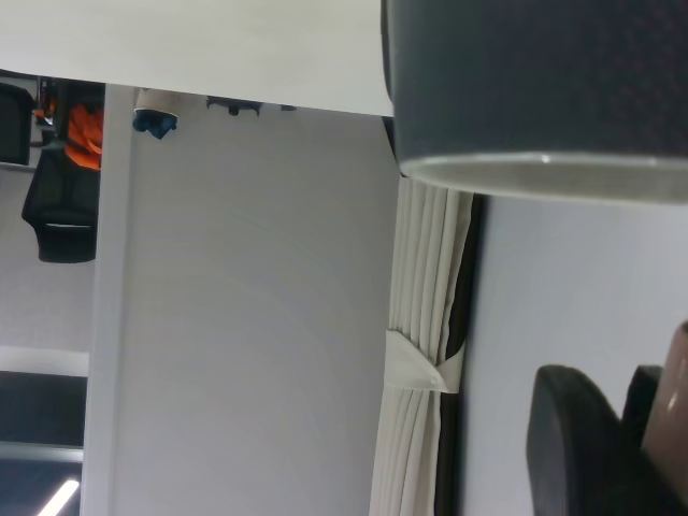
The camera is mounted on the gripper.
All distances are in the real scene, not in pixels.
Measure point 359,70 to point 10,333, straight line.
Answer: approx 3.03 m
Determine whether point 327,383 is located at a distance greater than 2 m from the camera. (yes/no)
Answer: No.
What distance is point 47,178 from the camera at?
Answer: The camera is 2.48 m from point 47,178.
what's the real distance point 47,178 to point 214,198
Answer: That's roughly 1.44 m.
